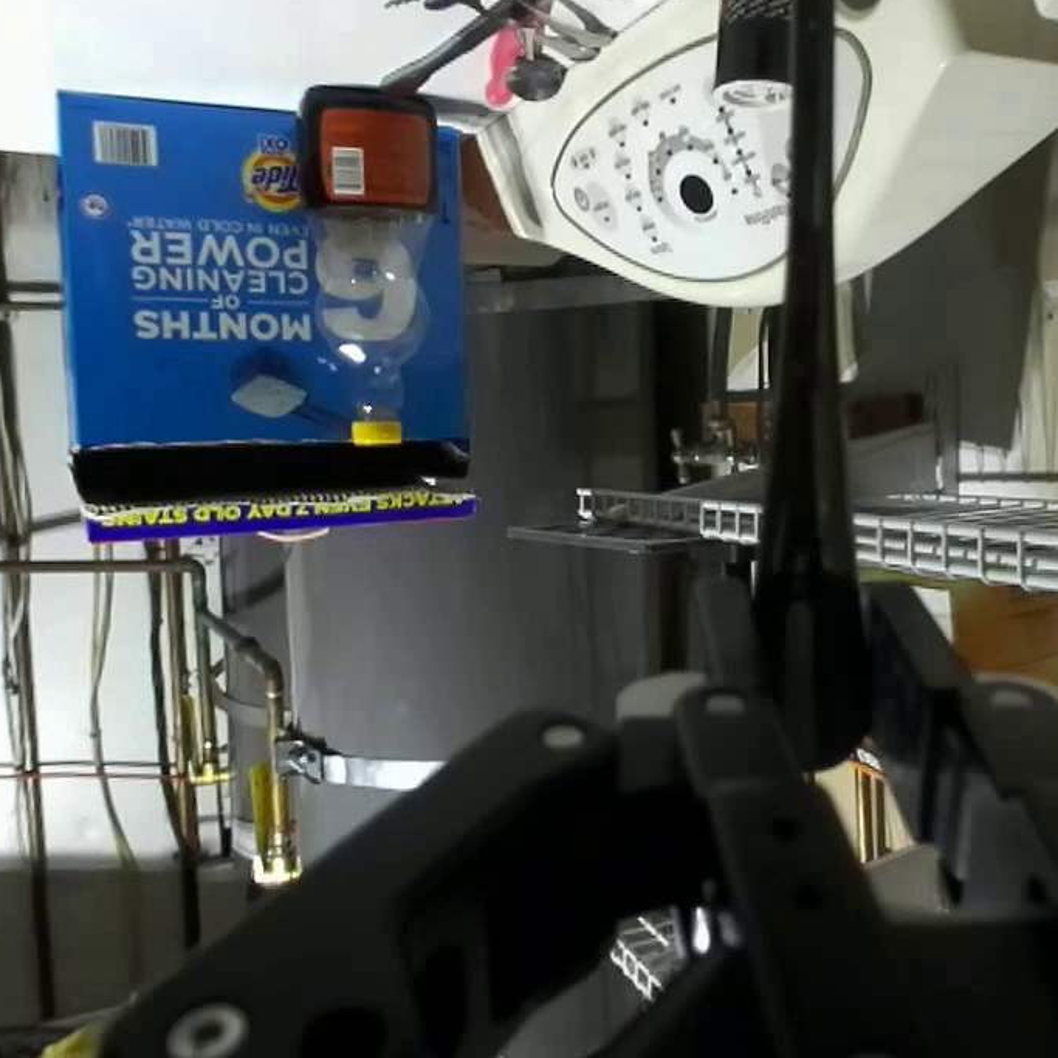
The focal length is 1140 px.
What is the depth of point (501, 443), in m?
1.34
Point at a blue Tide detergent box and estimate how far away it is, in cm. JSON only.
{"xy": [265, 312], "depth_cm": 85.8}
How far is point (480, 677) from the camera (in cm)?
132.5
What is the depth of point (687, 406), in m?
1.47
